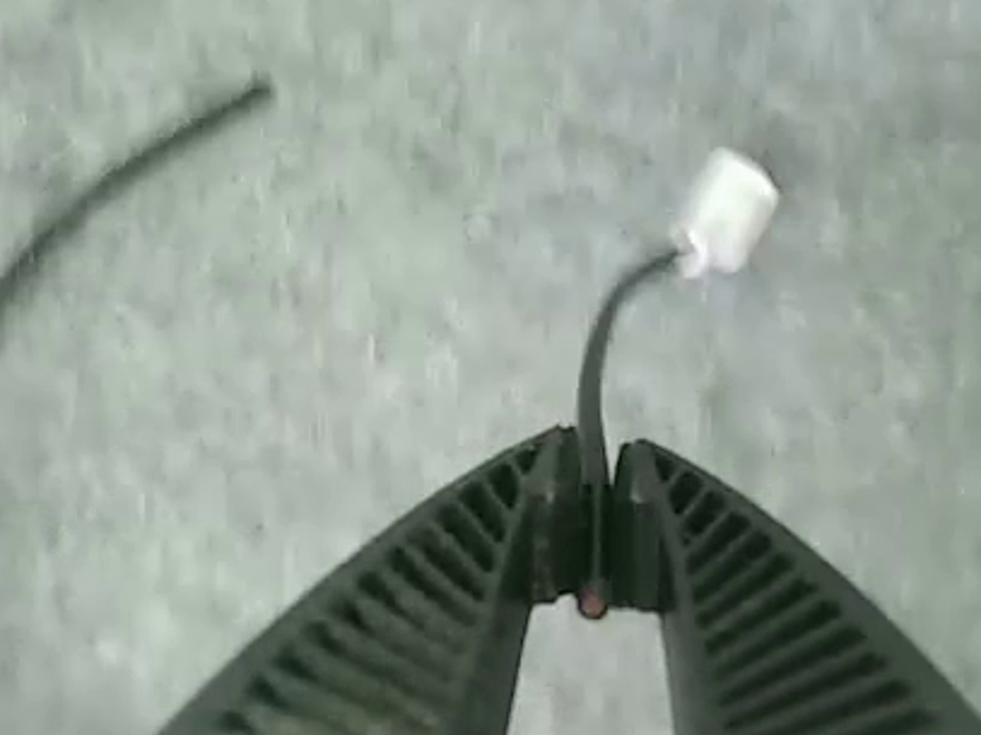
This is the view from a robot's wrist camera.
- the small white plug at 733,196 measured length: 32 mm
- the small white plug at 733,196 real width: 20 mm
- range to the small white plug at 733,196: 279 mm
